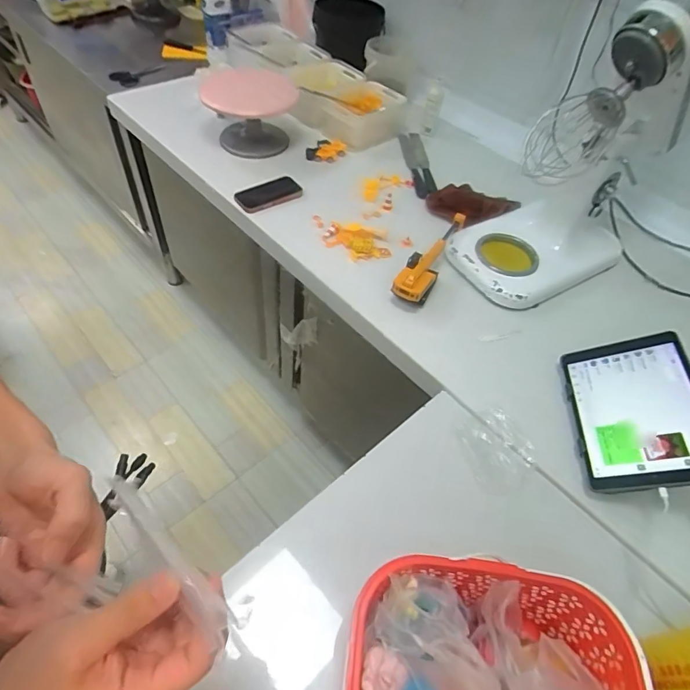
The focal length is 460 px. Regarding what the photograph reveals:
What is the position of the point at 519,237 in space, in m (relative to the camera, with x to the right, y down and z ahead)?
(0.360, -0.222, 0.943)

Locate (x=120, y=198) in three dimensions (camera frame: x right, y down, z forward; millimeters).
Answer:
(-877, -573, 1788)

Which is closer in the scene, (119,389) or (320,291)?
(320,291)

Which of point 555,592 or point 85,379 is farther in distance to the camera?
point 85,379

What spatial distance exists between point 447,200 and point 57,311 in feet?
4.929

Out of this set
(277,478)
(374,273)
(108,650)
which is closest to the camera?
(108,650)

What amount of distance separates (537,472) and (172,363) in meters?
1.342

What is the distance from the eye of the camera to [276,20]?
148.9cm

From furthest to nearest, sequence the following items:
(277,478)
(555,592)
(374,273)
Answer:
(277,478)
(374,273)
(555,592)

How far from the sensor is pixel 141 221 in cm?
173.6

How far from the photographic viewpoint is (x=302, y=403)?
149.7 cm

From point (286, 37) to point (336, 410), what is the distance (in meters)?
1.169

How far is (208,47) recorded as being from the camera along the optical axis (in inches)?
56.30

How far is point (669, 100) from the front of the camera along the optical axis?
2.438 ft

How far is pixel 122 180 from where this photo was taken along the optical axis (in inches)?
66.73

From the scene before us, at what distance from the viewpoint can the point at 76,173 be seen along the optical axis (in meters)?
2.038

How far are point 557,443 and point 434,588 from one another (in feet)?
1.143

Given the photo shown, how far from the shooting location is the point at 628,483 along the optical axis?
2.092ft

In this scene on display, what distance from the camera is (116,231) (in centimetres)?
201.5

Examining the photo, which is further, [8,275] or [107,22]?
[8,275]

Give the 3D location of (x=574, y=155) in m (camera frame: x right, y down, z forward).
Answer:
(0.408, -0.337, 0.813)

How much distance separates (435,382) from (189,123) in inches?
36.94

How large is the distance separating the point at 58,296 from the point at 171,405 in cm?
67.7
